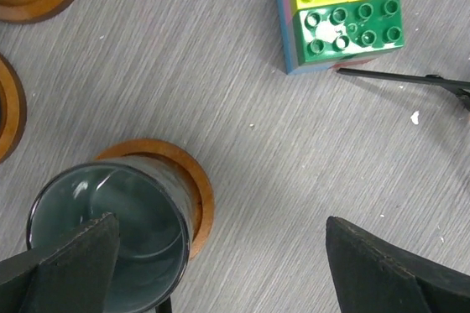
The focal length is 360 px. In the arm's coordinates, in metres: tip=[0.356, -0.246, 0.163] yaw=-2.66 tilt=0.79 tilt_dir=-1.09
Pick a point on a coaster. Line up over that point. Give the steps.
Coaster: pixel (149, 147)
Going straight down, the gripper lands at: (223, 185)
Offset right in the image ~ -0.056 m
Offset up in the image ~ 0.031 m
Image right, in the arm's axes = (cos(yaw), sin(yaw)) = (cos(-2.66), sin(-2.66)) = (-0.886, -0.463)
Image up, in the arm's axes = (-sin(yaw), cos(yaw)) = (0.463, -0.886)
Move = offset right * image right + offset up * image up = -0.056 * (-0.886, -0.463) + 0.031 * (0.463, -0.886) = (0.064, -0.002) m
Target = tip + move = (0.356, -0.246) + (0.064, -0.002) = (0.420, -0.248) m
Length of the move = sqrt(0.064**2 + (-0.002)**2) = 0.064 m
Lined up to begin with (within 0.02 m)? 0.064 >= 0.02, so no
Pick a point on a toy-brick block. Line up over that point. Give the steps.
Toy-brick block: pixel (347, 29)
Going straight down, the gripper lands at: (223, 185)
Offset right in the image ~ 0.077 m
Offset up in the image ~ 0.103 m
Image right, in the arm's axes = (cos(yaw), sin(yaw)) = (cos(-2.66), sin(-2.66)) = (-0.886, -0.463)
Image up, in the arm's axes = (-sin(yaw), cos(yaw)) = (0.463, -0.886)
Move = offset right * image right + offset up * image up = 0.077 * (-0.886, -0.463) + 0.103 * (0.463, -0.886) = (-0.021, -0.127) m
Target = tip + move = (0.356, -0.246) + (-0.021, -0.127) = (0.335, -0.373) m
Length of the move = sqrt((-0.021)**2 + (-0.127)**2) = 0.129 m
Lined up to begin with (within 0.02 m)? 0.129 >= 0.02, so no
